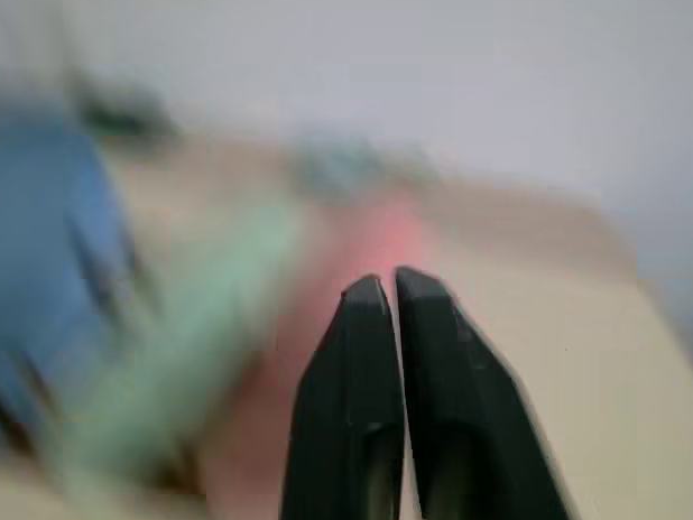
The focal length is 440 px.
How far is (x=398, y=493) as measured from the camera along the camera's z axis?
6.8cm

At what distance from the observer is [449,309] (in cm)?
7.4

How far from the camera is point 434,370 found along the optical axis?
6.3 cm

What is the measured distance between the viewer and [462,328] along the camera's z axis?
0.231ft

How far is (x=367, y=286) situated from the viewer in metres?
0.084

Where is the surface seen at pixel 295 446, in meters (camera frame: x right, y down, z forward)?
(-0.007, 0.025, 0.059)

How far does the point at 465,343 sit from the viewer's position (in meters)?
0.068

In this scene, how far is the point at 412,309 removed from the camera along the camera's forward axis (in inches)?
2.91

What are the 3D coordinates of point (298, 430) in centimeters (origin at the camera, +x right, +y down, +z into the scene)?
(-0.6, 2.3, 5.9)

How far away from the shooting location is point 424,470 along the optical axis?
2.56 inches

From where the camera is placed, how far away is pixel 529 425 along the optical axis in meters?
0.061
